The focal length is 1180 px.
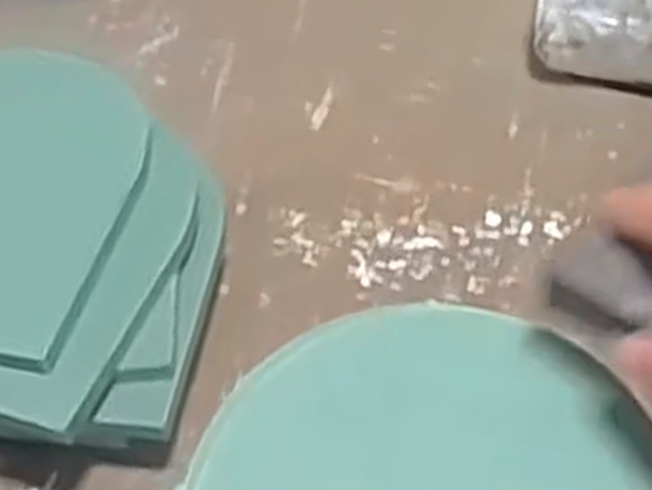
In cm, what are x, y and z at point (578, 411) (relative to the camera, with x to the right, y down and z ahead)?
(8.0, 5.3, 37.0)

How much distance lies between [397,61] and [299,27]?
0.225 feet

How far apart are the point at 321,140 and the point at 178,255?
16.0 centimetres

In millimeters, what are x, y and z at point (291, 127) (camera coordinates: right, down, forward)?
(-19, -71, 718)

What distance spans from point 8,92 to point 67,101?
0.032 metres

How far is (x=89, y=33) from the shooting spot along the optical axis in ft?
2.544

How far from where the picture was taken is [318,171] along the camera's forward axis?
697mm

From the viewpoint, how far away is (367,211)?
673 mm

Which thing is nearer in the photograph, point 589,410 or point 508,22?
point 589,410

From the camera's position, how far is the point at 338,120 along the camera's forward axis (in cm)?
72.0

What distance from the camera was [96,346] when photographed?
0.543 m

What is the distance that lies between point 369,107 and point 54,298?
252mm

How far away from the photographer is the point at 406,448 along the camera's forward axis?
36.8 cm

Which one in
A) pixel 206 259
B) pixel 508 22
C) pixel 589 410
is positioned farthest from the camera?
pixel 508 22

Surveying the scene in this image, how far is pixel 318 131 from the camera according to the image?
0.715 m

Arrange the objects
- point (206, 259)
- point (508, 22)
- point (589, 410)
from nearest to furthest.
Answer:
1. point (589, 410)
2. point (206, 259)
3. point (508, 22)

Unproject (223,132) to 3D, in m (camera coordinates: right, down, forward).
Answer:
(-0.060, -0.067, 0.719)

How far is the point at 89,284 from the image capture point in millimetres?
557

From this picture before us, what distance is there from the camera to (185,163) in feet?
1.967

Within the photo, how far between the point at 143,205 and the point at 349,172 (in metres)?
0.150

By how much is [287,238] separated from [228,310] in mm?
58
